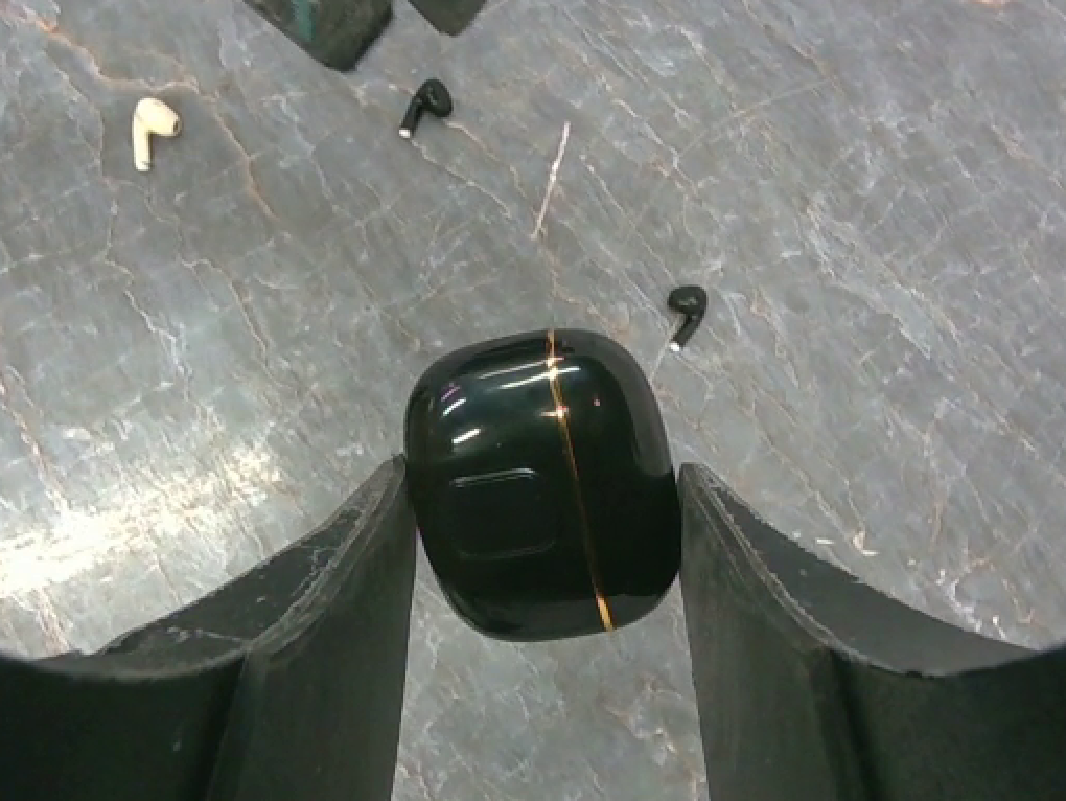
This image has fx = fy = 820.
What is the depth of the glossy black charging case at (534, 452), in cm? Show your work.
Real size ≈ 5.2 cm
Edges: (511, 335), (572, 636)
Size in the image = √((572 − 511)² + (636 − 335)²) = 307 px
Depth = focal length × real size / size in the image = 820 × 5.2 / 307 = 13.9 cm
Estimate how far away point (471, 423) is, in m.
0.13
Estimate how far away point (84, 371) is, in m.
0.32
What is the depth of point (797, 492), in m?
0.36
